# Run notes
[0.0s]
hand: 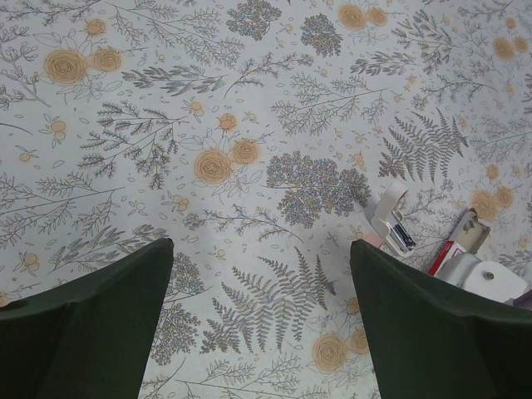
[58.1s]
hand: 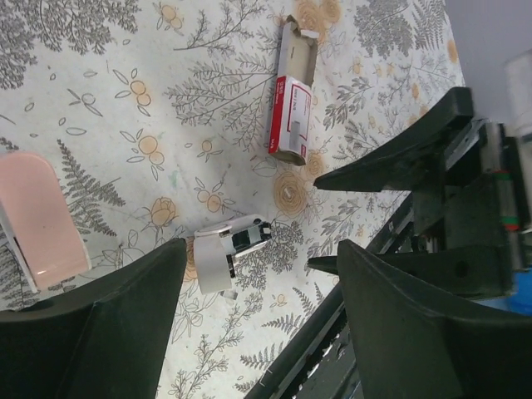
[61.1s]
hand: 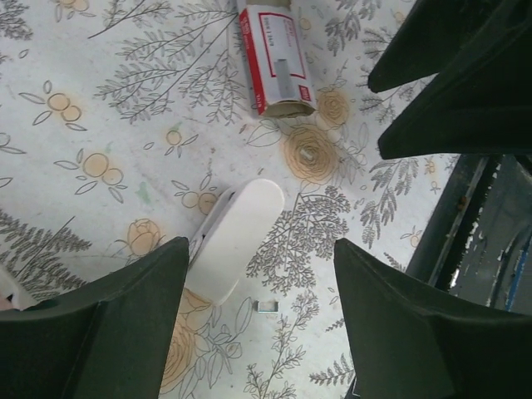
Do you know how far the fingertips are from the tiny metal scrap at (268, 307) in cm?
5.7 cm.
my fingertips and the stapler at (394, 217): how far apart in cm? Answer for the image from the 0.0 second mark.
27.3 cm.
